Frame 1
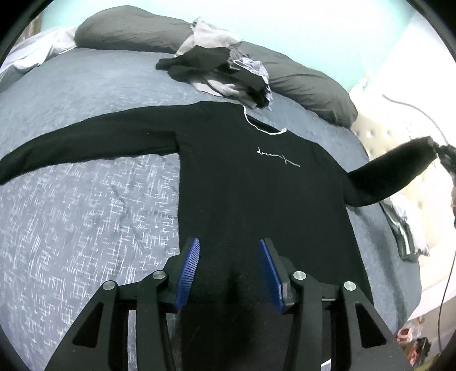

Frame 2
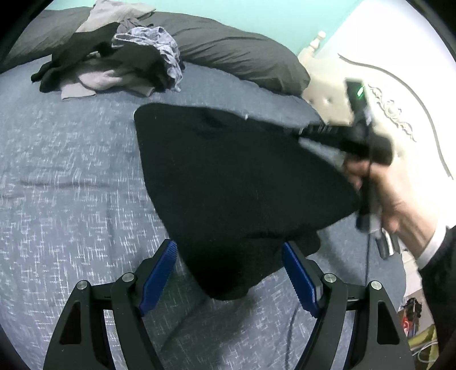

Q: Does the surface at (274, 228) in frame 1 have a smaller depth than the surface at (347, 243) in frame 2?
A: yes
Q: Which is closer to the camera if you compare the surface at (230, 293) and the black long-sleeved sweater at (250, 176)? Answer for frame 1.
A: the surface at (230, 293)
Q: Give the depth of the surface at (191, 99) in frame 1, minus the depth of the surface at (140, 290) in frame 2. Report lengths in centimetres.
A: 34 cm
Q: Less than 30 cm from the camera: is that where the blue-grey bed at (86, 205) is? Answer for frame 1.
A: yes
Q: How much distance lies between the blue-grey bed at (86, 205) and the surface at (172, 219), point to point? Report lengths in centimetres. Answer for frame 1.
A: roughly 12 cm
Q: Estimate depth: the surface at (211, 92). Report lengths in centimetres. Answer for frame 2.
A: roughly 45 cm
